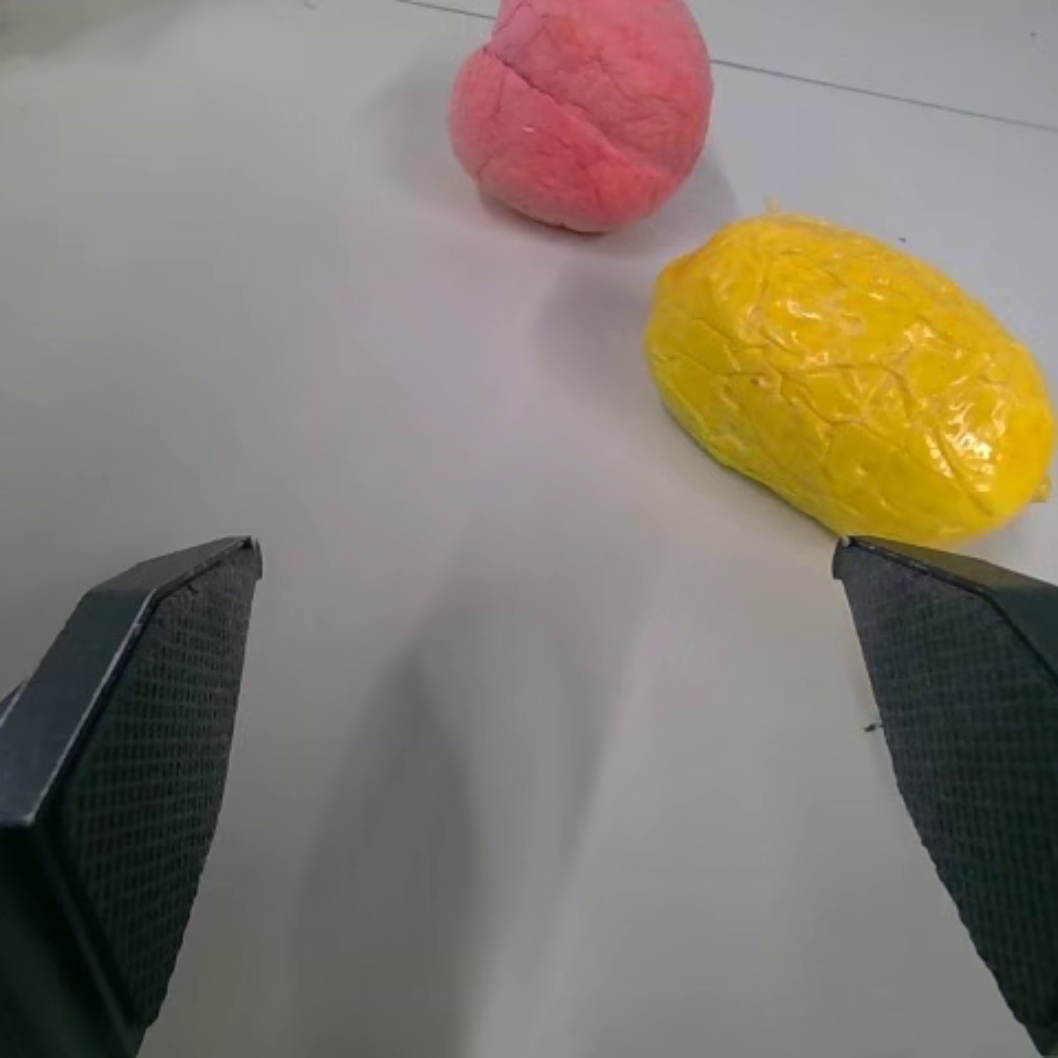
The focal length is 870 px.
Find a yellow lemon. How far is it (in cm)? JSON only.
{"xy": [816, 353], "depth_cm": 15.0}
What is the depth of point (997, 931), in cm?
7.1
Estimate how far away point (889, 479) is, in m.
0.149
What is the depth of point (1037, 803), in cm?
6.7
